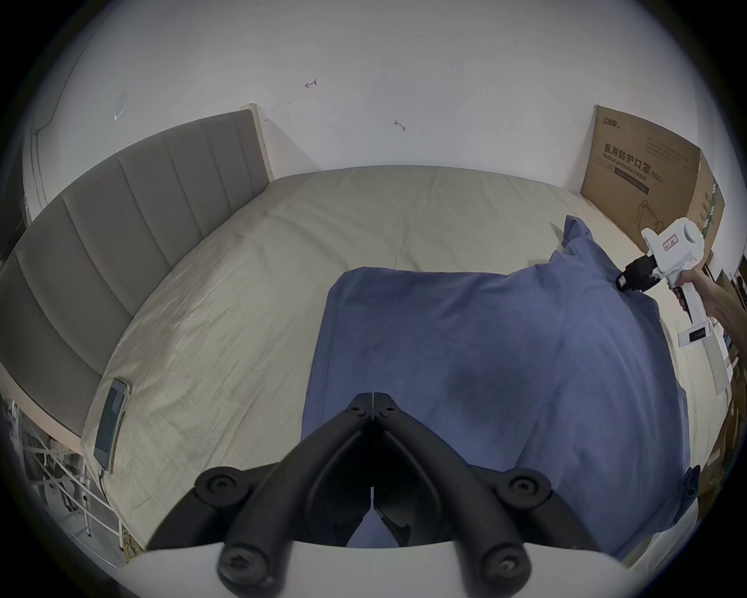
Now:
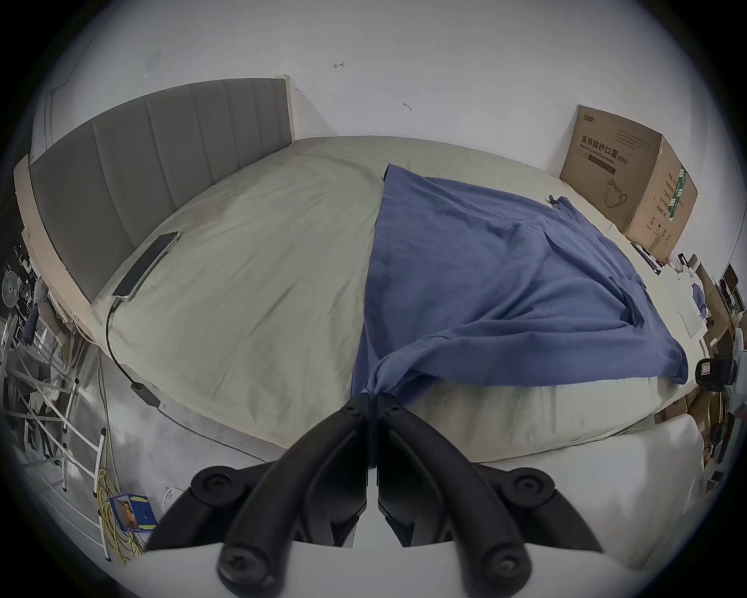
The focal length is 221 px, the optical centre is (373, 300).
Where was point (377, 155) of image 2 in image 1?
[361, 215]
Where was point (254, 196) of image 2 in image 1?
[196, 328]
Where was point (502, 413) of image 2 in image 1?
out of view
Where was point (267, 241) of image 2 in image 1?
[209, 461]
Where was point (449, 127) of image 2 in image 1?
[453, 147]
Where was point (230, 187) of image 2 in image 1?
[180, 288]
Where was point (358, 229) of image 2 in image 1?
hidden
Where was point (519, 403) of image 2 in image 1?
out of view
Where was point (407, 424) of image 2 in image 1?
on the gripper
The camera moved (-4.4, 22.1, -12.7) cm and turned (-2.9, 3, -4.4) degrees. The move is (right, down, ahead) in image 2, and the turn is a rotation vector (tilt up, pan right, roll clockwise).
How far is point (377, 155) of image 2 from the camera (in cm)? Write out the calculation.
Same point in image 1: (361, 215)
Lens distortion: too large to triangulate
Depth ≈ 57.3 cm
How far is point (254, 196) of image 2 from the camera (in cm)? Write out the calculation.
Same point in image 1: (196, 328)
Lens distortion: too large to triangulate
Depth ≈ 38.0 cm
